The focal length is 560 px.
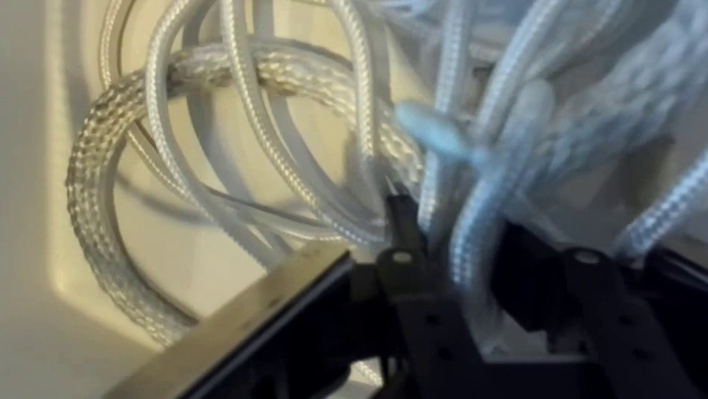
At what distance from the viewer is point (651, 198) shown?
0.519 feet

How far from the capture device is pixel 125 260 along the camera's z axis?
0.244 meters

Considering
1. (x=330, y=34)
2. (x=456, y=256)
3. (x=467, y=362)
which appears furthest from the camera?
(x=330, y=34)

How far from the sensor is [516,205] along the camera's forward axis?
0.144m

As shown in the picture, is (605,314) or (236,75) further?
(236,75)

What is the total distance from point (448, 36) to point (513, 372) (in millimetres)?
92

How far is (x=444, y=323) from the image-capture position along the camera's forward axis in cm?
9.8

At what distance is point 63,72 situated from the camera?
0.747 feet

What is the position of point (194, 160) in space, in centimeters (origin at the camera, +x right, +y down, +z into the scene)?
(-6.2, -1.5, 21.5)

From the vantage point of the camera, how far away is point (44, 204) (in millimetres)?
254

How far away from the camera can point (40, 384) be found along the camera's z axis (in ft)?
0.795

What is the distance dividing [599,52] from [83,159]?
18.9 cm

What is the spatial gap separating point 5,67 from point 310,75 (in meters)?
0.126

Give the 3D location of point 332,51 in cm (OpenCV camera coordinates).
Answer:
(-0.7, -4.8, 17.8)

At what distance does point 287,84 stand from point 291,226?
53 mm

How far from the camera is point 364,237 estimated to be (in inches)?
6.94

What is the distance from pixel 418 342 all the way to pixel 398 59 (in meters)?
0.100

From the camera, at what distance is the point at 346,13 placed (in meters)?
0.161

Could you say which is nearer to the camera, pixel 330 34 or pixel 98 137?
pixel 330 34

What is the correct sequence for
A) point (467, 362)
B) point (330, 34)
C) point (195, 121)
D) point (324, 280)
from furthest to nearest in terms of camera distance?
point (195, 121)
point (330, 34)
point (324, 280)
point (467, 362)

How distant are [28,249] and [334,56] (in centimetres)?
17.7

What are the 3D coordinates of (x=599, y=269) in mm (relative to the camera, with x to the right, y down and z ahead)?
(51, 14, 118)

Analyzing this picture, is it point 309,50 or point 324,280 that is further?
point 309,50
